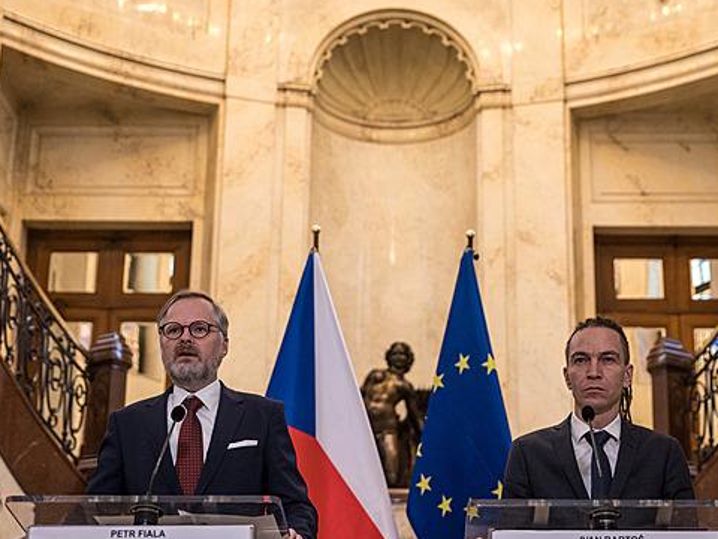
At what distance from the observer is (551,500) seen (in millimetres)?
2453

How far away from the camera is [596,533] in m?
2.44

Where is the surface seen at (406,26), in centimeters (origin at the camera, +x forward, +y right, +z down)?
(1140, 45, -232)

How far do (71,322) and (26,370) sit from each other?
14.7ft

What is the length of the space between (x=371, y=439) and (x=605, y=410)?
1.90m

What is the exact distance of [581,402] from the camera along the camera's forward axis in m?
3.08

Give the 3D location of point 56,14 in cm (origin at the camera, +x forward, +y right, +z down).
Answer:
(1058, -266, -224)

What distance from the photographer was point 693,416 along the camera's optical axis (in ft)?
24.5

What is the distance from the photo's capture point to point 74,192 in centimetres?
1149

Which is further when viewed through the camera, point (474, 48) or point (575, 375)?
point (474, 48)

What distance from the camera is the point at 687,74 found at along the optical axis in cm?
1056

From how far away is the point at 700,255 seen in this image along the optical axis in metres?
11.6

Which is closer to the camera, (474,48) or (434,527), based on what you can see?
(434,527)

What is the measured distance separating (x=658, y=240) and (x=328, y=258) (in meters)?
3.24

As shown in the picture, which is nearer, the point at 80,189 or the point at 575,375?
the point at 575,375

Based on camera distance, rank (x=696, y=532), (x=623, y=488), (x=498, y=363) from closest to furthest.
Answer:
1. (x=696, y=532)
2. (x=623, y=488)
3. (x=498, y=363)

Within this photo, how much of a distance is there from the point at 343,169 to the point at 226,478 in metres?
8.87

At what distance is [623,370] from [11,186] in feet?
30.2

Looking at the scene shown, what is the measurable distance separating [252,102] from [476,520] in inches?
349

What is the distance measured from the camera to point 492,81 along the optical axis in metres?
11.1

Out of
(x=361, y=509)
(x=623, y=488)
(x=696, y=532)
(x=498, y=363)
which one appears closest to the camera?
(x=696, y=532)

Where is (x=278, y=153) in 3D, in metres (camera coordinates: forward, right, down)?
(10.93, -0.73, -1.06)

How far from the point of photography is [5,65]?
34.9ft
